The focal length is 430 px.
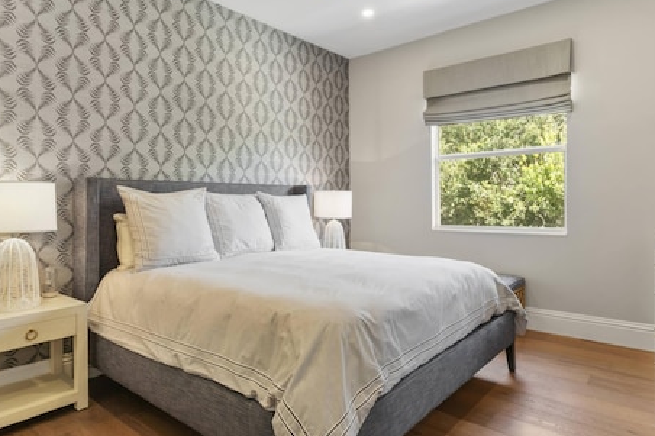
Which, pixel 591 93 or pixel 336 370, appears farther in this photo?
pixel 591 93

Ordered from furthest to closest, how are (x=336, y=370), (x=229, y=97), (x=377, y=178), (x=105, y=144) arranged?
(x=377, y=178) > (x=229, y=97) > (x=105, y=144) > (x=336, y=370)

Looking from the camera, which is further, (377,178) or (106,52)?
(377,178)

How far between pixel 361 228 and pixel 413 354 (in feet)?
9.94

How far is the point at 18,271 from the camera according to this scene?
2.21 m

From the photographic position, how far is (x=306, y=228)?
3.61m

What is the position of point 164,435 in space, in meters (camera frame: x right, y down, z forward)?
(-0.77, 1.03, 2.11)

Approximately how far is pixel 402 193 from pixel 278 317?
304 cm

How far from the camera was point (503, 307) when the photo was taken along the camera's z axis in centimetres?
263

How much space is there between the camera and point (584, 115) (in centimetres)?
335

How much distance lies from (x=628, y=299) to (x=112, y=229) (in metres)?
3.64

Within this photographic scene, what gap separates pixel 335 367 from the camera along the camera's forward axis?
145cm

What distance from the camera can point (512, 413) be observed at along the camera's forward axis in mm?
2294

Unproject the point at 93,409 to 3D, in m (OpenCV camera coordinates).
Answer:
(-1.26, 1.03, 2.39)

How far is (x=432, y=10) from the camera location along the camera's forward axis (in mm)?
3616

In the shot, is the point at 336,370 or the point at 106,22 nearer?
the point at 336,370

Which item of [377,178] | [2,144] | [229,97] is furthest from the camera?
[377,178]

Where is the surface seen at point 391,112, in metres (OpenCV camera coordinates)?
(0.68, -1.12, 4.51)

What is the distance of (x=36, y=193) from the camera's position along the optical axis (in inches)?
87.1

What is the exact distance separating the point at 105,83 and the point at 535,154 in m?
3.38

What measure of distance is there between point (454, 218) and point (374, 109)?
1449 millimetres

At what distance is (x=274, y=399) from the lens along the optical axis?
1541 mm

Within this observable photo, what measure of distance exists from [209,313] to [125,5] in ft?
7.62
